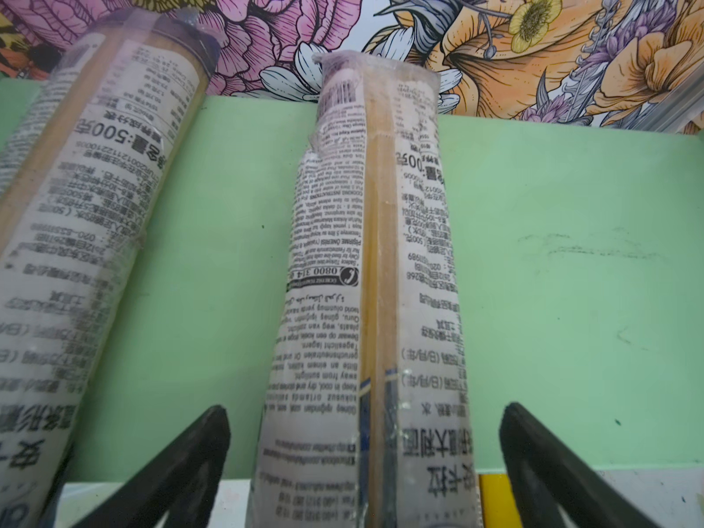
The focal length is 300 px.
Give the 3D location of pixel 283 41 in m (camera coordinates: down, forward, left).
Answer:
(-0.214, 0.303, 0.070)

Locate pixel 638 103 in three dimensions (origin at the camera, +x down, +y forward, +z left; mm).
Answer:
(-252, 464, -481)

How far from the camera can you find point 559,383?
0.134 m

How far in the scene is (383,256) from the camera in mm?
115

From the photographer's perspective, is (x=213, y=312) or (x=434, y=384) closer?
(x=434, y=384)

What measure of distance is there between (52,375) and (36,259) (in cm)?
3.9

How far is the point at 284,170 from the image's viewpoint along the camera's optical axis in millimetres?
174

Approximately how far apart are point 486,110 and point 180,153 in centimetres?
41.6

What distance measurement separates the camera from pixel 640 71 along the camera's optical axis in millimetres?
407

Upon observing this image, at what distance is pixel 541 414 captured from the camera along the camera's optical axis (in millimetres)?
128

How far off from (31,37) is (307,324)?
1.240 ft

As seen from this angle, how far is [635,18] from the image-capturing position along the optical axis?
1.116ft

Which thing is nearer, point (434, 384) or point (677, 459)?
point (434, 384)

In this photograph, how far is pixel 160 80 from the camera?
0.160 m

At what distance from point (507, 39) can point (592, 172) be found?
0.804ft

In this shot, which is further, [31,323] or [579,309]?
[579,309]

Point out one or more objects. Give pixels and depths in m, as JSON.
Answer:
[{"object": "shelf", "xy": [595, 274], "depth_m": 0.158}]

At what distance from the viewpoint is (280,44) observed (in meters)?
0.305
